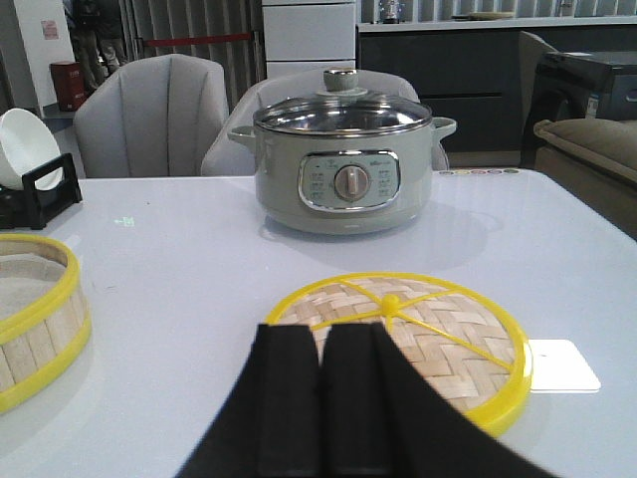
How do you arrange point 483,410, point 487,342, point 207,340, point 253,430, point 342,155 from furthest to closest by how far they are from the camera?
point 342,155 > point 207,340 > point 487,342 > point 483,410 > point 253,430

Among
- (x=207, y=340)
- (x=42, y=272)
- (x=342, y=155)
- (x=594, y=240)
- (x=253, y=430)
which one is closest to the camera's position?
(x=253, y=430)

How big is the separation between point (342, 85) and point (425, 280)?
0.290 m

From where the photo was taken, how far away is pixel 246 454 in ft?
0.234

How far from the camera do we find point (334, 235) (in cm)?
64.0

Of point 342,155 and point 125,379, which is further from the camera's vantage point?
point 342,155

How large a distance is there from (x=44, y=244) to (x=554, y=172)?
1.472 meters

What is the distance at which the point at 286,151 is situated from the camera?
585 mm

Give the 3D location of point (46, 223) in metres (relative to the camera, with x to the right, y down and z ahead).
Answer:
(-0.378, -0.006, 0.695)

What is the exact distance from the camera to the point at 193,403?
1.215 ft

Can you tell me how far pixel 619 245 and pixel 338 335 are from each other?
0.602m

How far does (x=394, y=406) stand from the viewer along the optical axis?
0.265ft

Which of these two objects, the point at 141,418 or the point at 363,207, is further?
the point at 363,207

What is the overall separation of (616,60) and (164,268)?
178.1cm

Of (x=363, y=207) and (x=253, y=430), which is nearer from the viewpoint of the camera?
(x=253, y=430)

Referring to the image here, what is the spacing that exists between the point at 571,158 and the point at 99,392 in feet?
4.734

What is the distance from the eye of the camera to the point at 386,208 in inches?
23.31

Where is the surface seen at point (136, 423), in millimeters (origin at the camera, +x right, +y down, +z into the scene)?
(-128, 140, 354)

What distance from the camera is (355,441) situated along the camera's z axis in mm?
80

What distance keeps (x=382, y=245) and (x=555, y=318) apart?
0.216 meters

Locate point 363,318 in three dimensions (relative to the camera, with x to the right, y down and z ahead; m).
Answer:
(0.039, 0.074, 0.398)

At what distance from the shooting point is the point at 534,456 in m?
0.317

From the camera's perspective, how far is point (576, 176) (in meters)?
1.423
